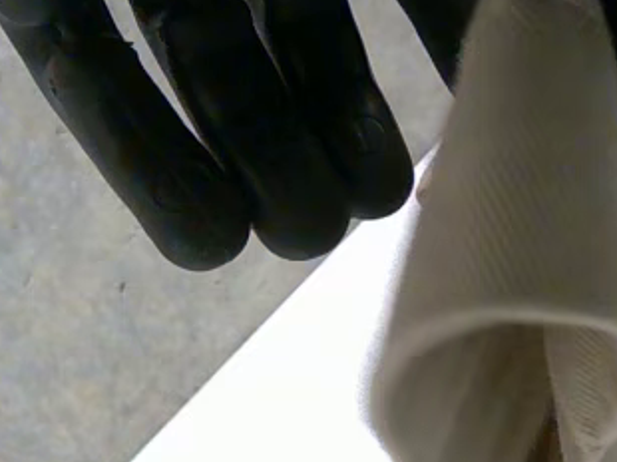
In camera coordinates, the spot at pixel [108, 359] has a depth of 60 centimeters.
The spot at pixel [96, 301] lies at roughly 60 centimeters from the camera.
The direct distance between the spot at pixel [108, 359] and the spot at pixel [96, 301] works out to 5 centimeters.
